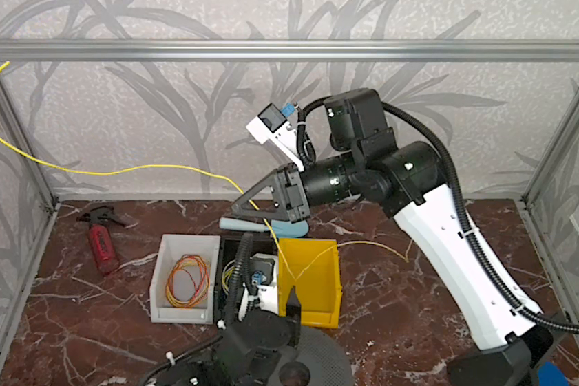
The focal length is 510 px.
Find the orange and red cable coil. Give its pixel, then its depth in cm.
(186, 285), 101.3 cm
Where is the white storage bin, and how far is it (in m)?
(185, 279), 1.015 m
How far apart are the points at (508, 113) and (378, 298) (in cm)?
50.0
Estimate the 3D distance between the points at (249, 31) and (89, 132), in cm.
43.0
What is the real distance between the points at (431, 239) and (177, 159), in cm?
76.6
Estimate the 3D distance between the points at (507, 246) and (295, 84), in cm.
59.8
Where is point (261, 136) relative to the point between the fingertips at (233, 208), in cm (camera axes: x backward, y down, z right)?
4.0, -8.9, 3.9
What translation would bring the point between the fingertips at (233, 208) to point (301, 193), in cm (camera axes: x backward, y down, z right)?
6.1, -1.4, 8.8
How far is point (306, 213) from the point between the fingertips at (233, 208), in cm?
11.0
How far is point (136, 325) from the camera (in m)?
1.011
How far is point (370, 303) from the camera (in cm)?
105.3
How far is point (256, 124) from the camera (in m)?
0.640
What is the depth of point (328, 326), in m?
0.991
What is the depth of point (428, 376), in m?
0.949
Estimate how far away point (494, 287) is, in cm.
53.6
